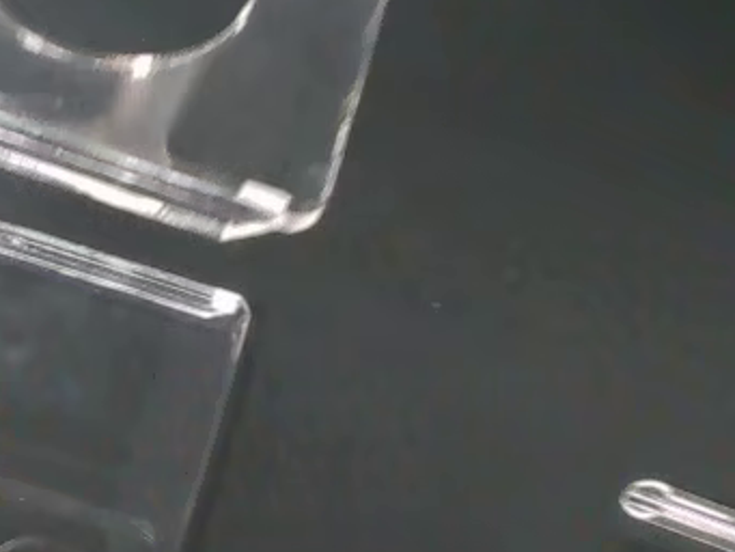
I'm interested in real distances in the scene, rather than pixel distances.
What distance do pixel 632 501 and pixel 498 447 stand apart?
0.133 ft

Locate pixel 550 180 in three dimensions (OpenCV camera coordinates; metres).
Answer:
(0.060, -0.032, 0.435)

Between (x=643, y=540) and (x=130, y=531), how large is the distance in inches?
5.65

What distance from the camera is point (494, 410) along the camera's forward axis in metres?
0.388

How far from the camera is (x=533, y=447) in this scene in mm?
386

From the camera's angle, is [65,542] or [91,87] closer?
[91,87]

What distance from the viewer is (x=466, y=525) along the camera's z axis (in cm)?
36.9

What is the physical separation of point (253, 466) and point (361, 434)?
3.3cm

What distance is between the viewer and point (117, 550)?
340 millimetres

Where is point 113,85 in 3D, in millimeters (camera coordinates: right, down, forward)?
(-38, -29, 195)

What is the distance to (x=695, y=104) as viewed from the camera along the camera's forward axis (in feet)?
1.533

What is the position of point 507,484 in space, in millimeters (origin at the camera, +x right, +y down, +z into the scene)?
(39, 58, 378)

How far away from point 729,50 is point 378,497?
0.738 feet

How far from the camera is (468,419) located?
385mm

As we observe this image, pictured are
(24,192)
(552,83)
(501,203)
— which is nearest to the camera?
(24,192)

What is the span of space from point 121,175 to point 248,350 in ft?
0.623

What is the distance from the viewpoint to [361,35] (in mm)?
206

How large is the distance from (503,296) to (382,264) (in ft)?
0.127

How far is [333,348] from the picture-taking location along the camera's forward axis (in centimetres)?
38.5

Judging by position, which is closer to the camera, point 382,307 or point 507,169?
point 382,307

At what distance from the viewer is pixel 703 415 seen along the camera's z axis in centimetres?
40.6

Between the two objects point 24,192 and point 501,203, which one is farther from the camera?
point 501,203

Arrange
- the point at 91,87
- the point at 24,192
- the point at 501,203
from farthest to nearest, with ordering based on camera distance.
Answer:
the point at 501,203 > the point at 24,192 > the point at 91,87
